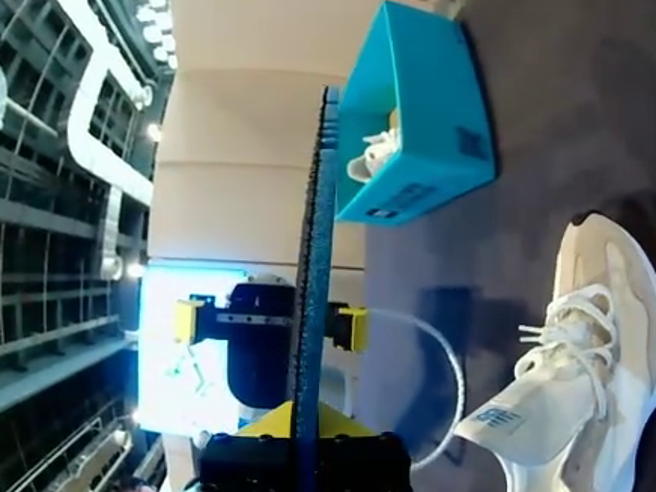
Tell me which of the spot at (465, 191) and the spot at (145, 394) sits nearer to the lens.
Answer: The spot at (465, 191).
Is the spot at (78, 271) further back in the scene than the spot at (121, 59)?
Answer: Yes.
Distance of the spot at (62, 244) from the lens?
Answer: Approximately 426cm.
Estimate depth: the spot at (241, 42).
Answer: Approximately 186cm.
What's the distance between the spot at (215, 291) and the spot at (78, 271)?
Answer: Approximately 511cm.
